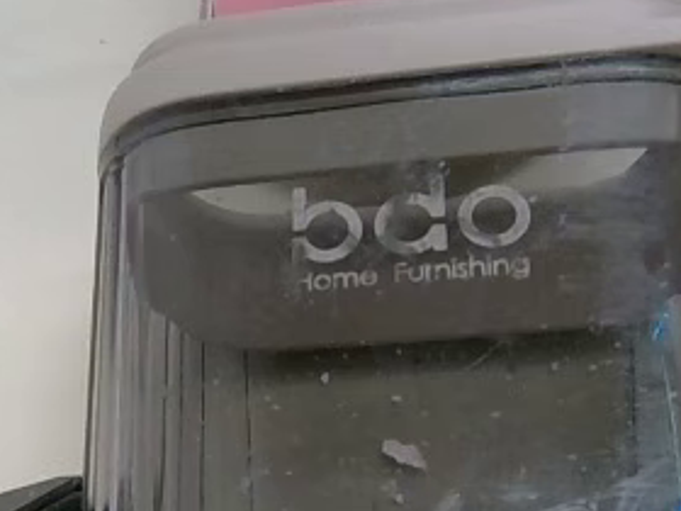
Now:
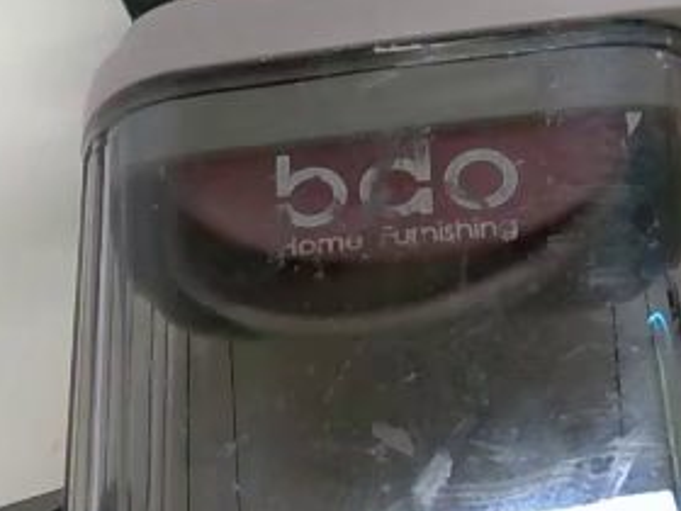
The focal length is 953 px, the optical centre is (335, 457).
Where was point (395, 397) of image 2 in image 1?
moved
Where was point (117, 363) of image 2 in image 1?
moved
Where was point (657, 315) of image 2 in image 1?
moved
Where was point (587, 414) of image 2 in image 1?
moved
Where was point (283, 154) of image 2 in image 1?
moved
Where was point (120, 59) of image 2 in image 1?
moved
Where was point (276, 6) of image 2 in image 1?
moved
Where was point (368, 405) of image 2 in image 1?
moved
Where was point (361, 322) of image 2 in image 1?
moved
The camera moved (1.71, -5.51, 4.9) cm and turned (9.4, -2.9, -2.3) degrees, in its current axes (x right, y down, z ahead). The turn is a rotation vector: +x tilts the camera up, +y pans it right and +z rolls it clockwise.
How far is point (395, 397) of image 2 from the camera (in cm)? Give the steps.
Same point in image 1: it moved, so can't triangulate
Estimated depth ≈ 8.5 cm
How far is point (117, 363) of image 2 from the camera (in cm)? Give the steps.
Same point in image 1: it moved, so can't triangulate
Estimated depth ≈ 8.7 cm
